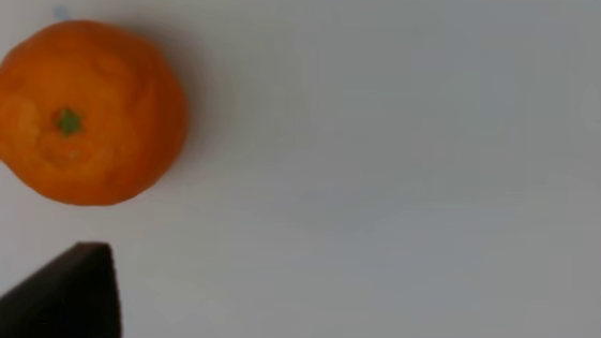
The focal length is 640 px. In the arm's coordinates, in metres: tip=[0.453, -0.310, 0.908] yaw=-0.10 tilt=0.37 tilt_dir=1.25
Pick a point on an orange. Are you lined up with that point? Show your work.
Orange: pixel (87, 113)
Going straight down, the gripper lands at: (317, 159)
Error right in the image: about -0.088 m
Error up in the image: about 0.024 m
Image right, in the arm's axes = (cos(yaw), sin(yaw)) = (cos(-0.10), sin(-0.10)) = (0.995, -0.100)
Image up, in the arm's axes = (-sin(yaw), cos(yaw)) = (0.100, 0.995)
Move = error right * image right + error up * image up = -0.088 * (0.995, -0.100) + 0.024 * (0.100, 0.995) = (-0.085, 0.033) m
Target = tip + move = (0.453, -0.310) + (-0.085, 0.033) = (0.368, -0.277) m
Length of the move = sqrt((-0.085)^2 + 0.033^2) = 0.091 m
Lined up (within 0.02 m)? 0.091 >= 0.02, so no
